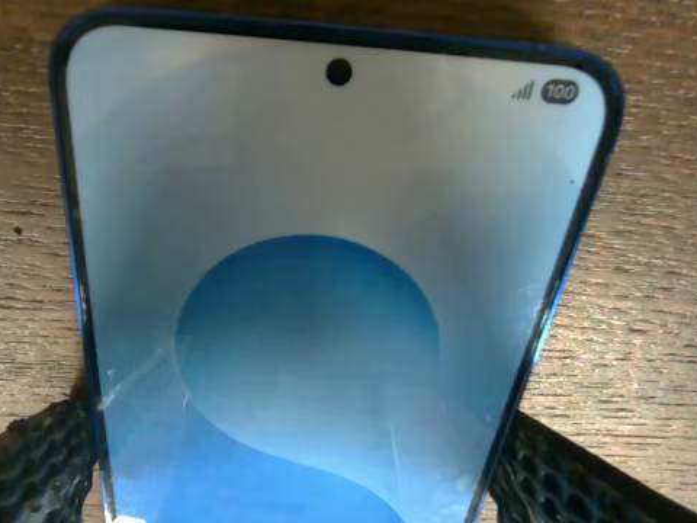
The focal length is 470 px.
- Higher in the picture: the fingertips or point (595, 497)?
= the fingertips
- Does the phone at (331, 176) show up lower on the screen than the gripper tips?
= no
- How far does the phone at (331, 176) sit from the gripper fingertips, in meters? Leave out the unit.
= 0.055
